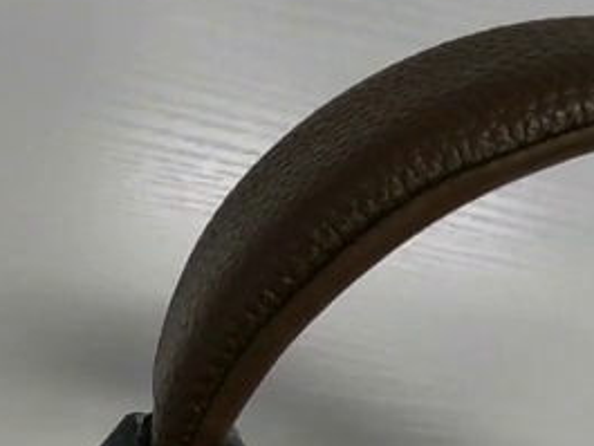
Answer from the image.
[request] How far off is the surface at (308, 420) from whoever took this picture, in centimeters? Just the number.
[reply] 28.0
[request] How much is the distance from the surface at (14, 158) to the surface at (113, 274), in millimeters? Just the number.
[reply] 46
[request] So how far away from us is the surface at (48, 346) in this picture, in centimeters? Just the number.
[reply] 25.7
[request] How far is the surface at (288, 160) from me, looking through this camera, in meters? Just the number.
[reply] 0.118
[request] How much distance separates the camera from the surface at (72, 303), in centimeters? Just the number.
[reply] 26.1
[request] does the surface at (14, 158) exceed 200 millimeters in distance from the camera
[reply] Yes
